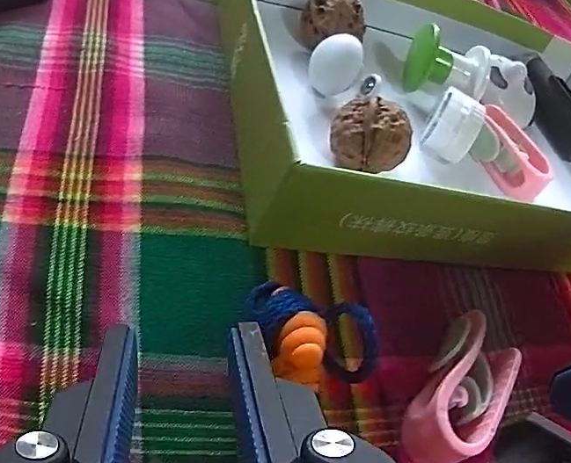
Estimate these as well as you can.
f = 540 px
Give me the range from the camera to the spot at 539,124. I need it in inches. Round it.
11in.
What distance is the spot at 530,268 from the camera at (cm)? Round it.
20cm.
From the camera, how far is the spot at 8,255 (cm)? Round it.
13cm.
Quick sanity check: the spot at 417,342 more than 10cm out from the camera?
Yes.
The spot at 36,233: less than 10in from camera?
Yes.
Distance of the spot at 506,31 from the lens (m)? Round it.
0.28m.
